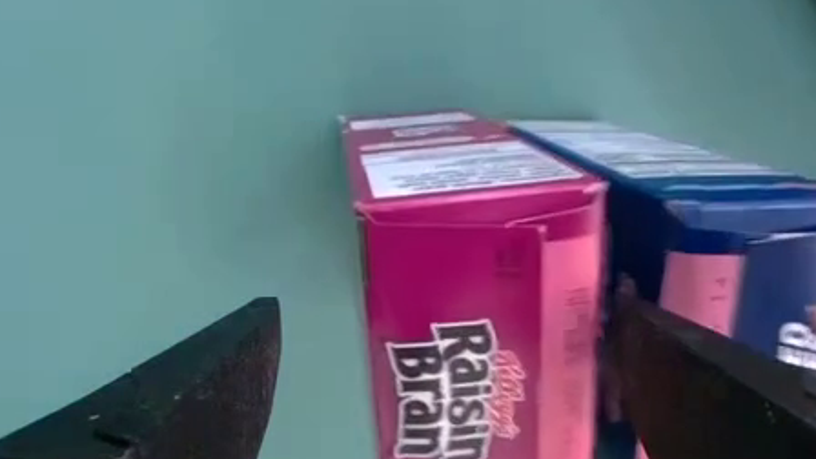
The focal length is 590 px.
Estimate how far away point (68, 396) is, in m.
0.24
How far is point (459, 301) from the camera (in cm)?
11.4
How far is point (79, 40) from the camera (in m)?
0.20
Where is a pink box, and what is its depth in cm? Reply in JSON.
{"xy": [474, 314], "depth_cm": 11.5}
